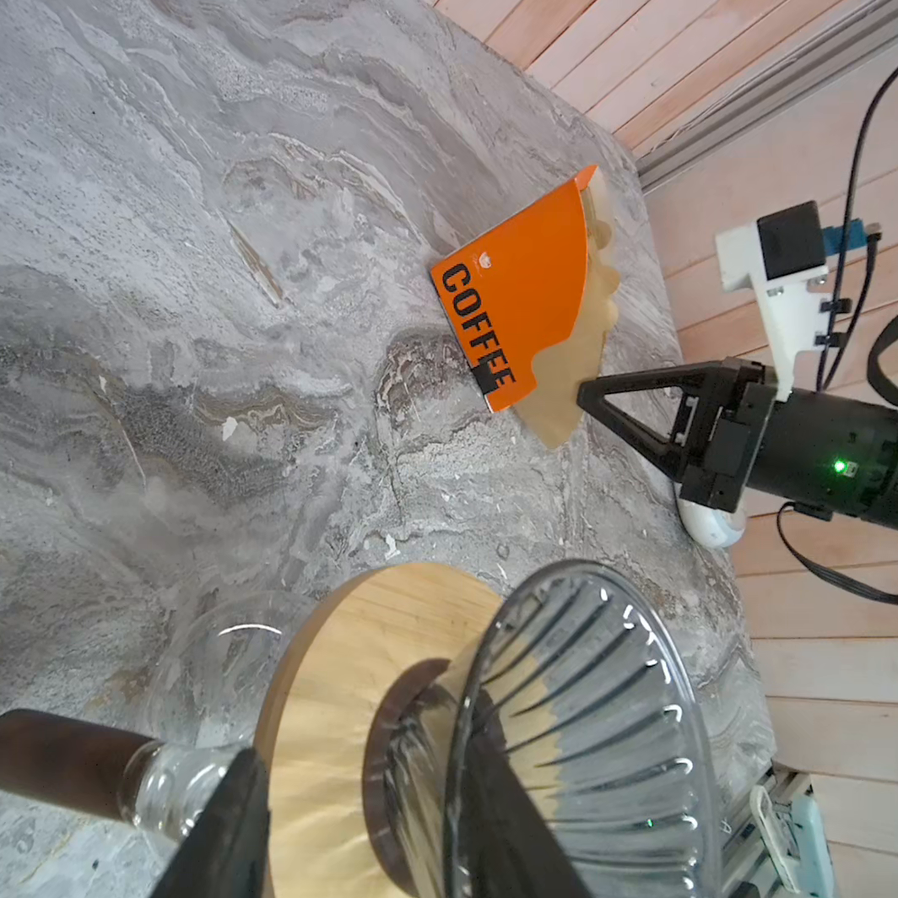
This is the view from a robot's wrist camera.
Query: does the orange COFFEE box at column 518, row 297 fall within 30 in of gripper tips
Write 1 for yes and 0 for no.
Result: 1
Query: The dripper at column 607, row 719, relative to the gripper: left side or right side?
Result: Right.
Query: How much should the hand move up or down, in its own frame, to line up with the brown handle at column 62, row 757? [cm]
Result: 5.8 cm down.
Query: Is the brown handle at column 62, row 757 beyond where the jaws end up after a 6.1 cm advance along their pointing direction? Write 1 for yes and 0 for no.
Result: 0
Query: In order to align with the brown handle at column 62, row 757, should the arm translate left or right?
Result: Left.
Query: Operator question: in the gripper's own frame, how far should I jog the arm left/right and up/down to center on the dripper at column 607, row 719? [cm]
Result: 7.5 cm right; 5.8 cm down.
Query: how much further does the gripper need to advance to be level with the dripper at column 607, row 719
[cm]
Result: Approx. 5.7 cm.
